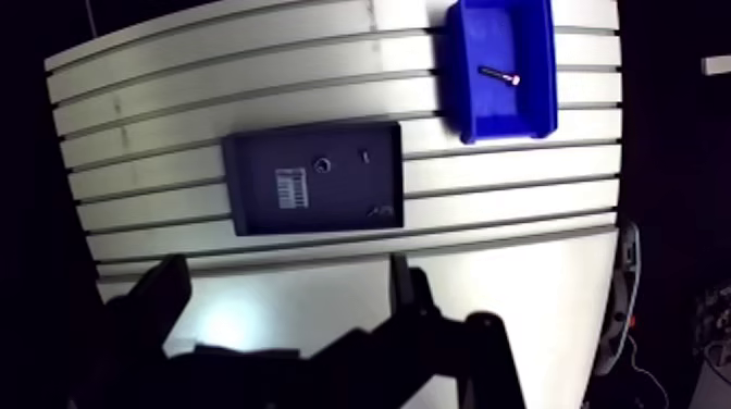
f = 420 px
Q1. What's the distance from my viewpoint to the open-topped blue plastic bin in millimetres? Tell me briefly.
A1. Seen from the camera, the open-topped blue plastic bin lies at a depth of 442mm.

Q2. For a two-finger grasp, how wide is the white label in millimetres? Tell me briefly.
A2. Width-wise, the white label comes in at 35mm.

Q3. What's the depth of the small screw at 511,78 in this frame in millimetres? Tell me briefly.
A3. The estimated depth of the small screw at 511,78 from the camera is 451mm.

